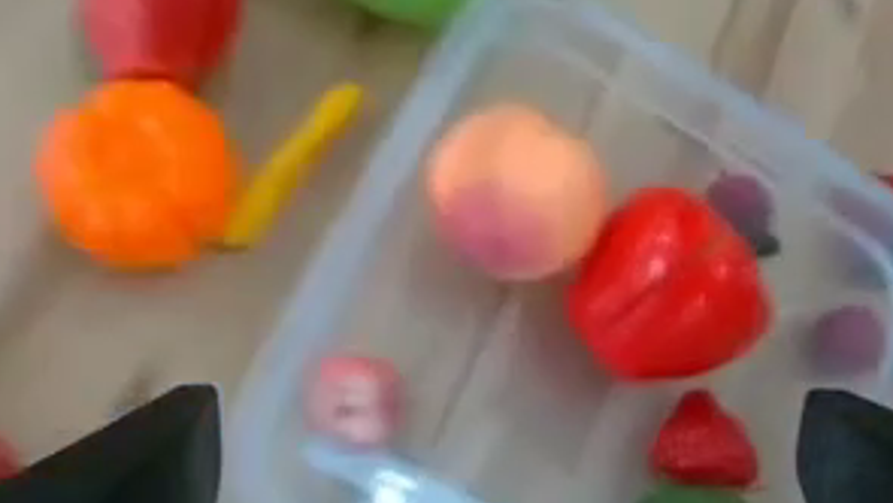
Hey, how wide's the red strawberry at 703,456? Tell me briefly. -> Approximately 27 millimetres.
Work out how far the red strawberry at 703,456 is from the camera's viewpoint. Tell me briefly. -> Looks like 290 millimetres.
